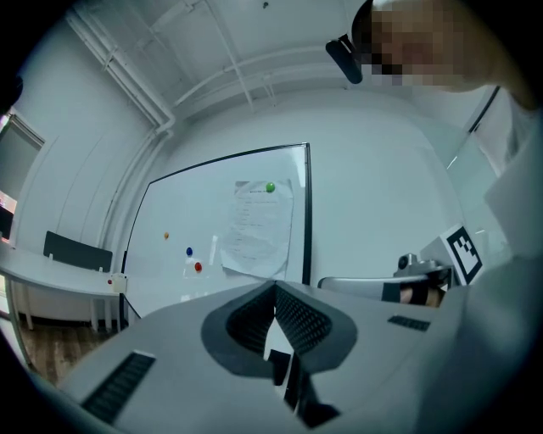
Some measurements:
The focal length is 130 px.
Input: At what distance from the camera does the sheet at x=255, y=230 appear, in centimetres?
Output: 38
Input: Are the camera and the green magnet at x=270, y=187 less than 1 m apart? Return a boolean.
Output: True
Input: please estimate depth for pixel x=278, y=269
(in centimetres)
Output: 32
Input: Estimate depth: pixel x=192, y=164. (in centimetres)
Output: 130
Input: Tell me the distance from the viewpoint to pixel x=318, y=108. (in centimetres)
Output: 109
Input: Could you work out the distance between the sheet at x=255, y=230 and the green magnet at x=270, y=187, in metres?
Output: 0.15
